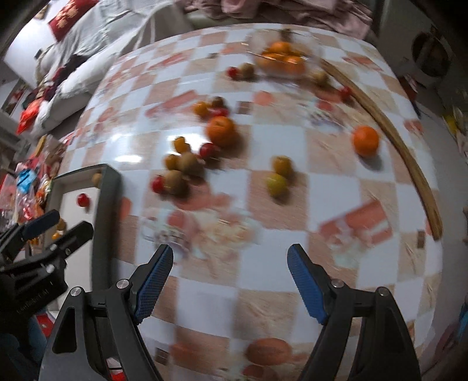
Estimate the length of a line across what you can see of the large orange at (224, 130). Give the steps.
Actual size ≈ 3.5 cm
Edges: (209, 141), (235, 123)
Size in the image = sqrt((235 - 209)^2 + (141 - 123)^2) = 32 px
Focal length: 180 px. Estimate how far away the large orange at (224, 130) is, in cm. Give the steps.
Depth = focal length * actual size / size in the image = 180 * 3.5 / 32 = 19.7 cm
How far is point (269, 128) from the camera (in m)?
0.21
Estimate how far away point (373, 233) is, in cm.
15.2
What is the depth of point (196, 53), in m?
0.29
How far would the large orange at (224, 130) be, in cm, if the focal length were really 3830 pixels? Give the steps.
Depth = focal length * actual size / size in the image = 3830 * 3.5 / 32 = 418.9 cm
